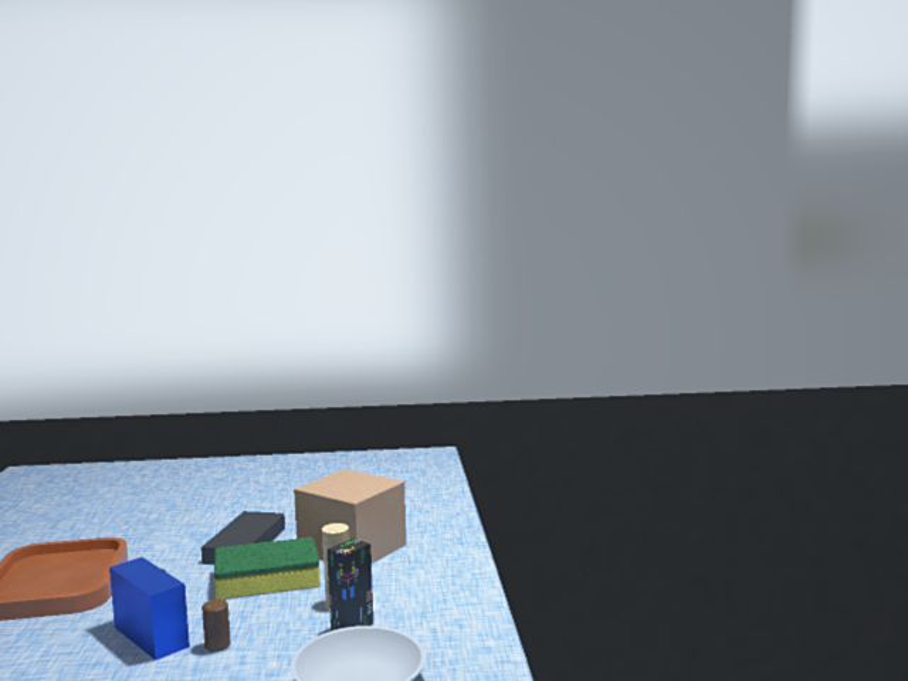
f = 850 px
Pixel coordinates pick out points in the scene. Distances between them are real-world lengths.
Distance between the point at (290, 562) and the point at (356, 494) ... 8.6 cm
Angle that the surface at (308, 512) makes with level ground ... 90°
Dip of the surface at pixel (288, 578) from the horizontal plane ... 88°
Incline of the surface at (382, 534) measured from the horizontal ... 90°
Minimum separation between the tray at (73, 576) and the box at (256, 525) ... 7.0 cm
